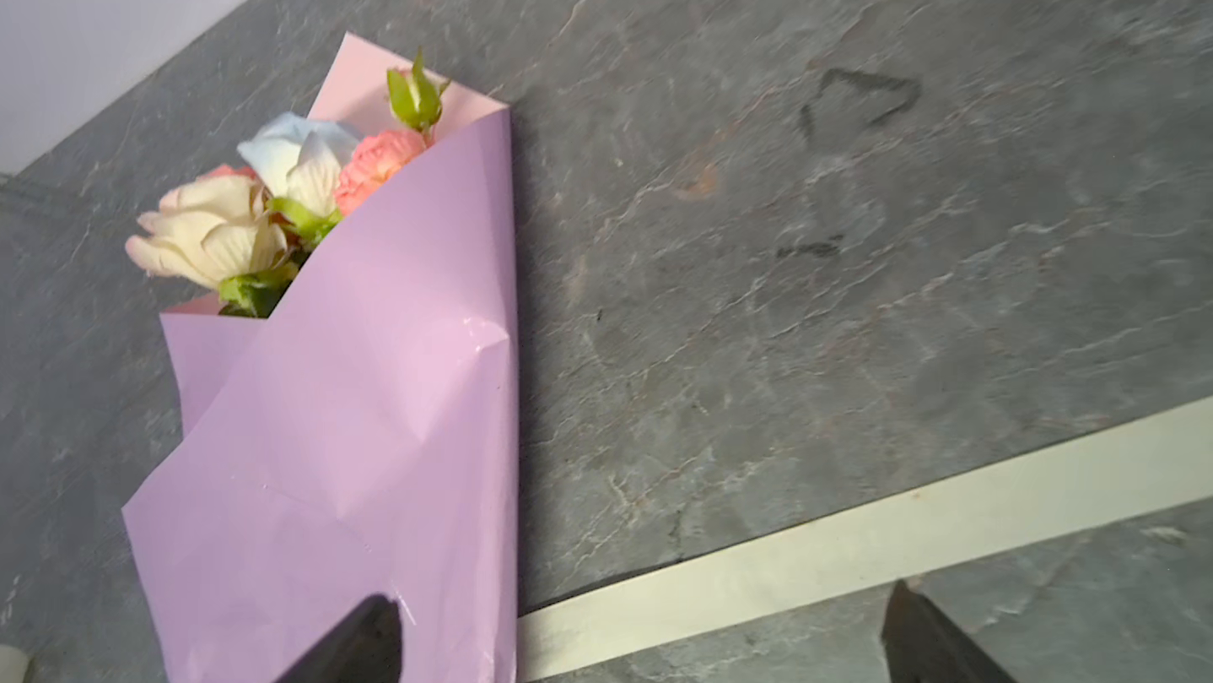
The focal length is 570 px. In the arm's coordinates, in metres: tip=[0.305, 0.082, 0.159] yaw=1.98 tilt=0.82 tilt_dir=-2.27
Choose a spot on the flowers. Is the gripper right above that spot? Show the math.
Flowers: pixel (263, 209)
Spot straight below the gripper: (797, 528)
Offset right in the image ~ -0.261 m
Offset up in the image ~ 0.147 m
Image right, in the arm's axes = (cos(yaw), sin(yaw)) = (cos(1.98), sin(1.98)) = (-0.398, 0.917)
Image up, in the arm's axes = (-sin(yaw), cos(yaw)) = (-0.917, -0.398)
Move = offset right * image right + offset up * image up = -0.261 * (-0.398, 0.917) + 0.147 * (-0.917, -0.398) = (-0.031, -0.298) m
Target = tip + move = (0.305, 0.082) + (-0.031, -0.298) = (0.274, -0.216) m
Length of the move = sqrt((-0.031)**2 + (-0.298)**2) = 0.300 m
Lined up (within 0.02 m)? 0.300 >= 0.02, so no
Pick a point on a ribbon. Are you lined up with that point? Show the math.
Ribbon: pixel (963, 507)
Spot straight below the gripper: (797, 528)
Offset right in the image ~ 0.058 m
Offset up in the image ~ 0.009 m
Image right, in the arm's axes = (cos(yaw), sin(yaw)) = (cos(1.98), sin(1.98)) = (-0.398, 0.917)
Image up, in the arm's axes = (-sin(yaw), cos(yaw)) = (-0.917, -0.398)
Move = offset right * image right + offset up * image up = 0.058 * (-0.398, 0.917) + 0.009 * (-0.917, -0.398) = (-0.031, 0.050) m
Target = tip + move = (0.305, 0.082) + (-0.031, 0.050) = (0.274, 0.132) m
Length of the move = sqrt((-0.031)**2 + 0.050**2) = 0.059 m
Lined up (within 0.02 m)? 0.059 >= 0.02, so no
